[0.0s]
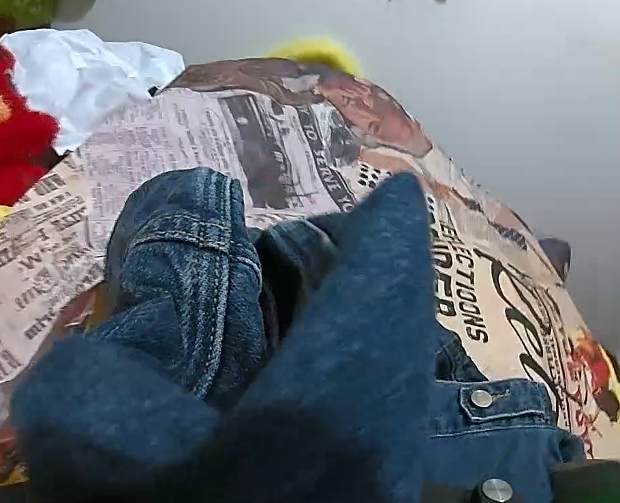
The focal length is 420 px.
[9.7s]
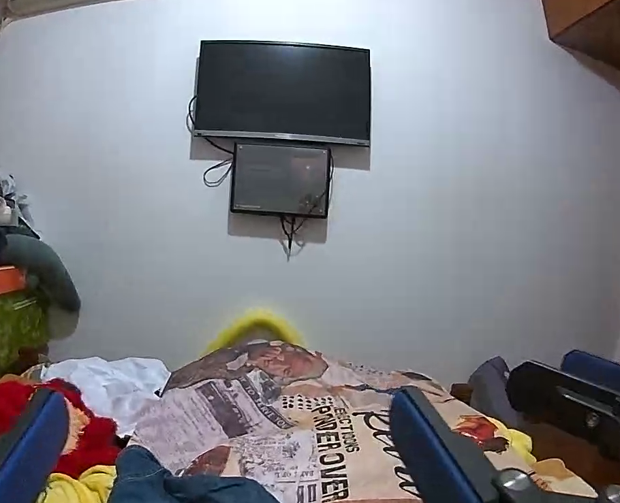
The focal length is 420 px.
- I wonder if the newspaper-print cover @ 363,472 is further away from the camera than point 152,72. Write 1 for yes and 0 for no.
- 0
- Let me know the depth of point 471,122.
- roughly 180.7 cm
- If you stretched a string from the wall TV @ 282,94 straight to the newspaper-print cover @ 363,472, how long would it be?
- roughly 147.7 cm
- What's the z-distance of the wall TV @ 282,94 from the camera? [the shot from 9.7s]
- roughly 166.7 cm
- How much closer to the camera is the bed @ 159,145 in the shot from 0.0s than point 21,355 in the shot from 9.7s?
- 101.6 cm
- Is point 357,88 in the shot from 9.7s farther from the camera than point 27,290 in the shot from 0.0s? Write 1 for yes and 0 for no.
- 1
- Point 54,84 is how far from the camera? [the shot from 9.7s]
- roughly 163.7 cm
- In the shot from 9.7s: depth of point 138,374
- roughly 106.6 cm
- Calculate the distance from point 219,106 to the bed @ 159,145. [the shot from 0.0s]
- roughly 11.0 cm
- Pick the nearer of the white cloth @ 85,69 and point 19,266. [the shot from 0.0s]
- point 19,266
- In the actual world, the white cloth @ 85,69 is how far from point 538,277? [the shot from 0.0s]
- roughly 76.8 cm
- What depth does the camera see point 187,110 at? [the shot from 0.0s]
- roughly 45.4 cm
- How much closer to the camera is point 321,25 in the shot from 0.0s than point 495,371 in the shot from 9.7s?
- 53.0 cm
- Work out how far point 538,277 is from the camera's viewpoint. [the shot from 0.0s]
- roughly 59.0 cm
